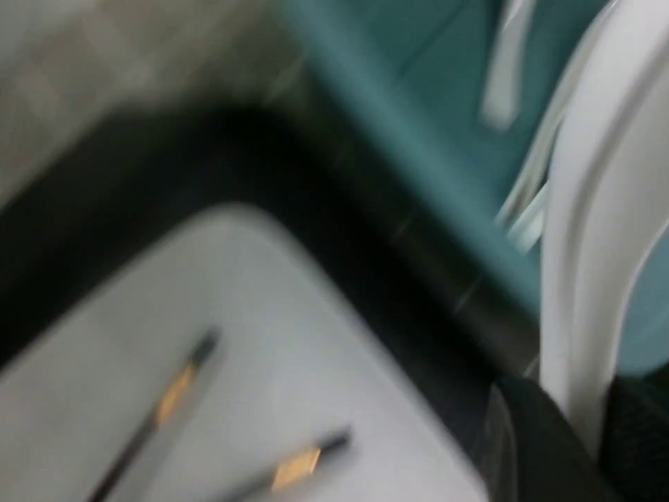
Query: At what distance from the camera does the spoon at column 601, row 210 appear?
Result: Roughly 10.3 cm
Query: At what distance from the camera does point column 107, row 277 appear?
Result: Roughly 28.0 cm
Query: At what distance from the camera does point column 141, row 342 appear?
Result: Roughly 27.9 cm
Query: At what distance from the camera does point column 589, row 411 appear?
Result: Roughly 10.8 cm
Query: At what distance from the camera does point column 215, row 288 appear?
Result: Roughly 28.9 cm
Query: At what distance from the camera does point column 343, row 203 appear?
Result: Roughly 30.9 cm
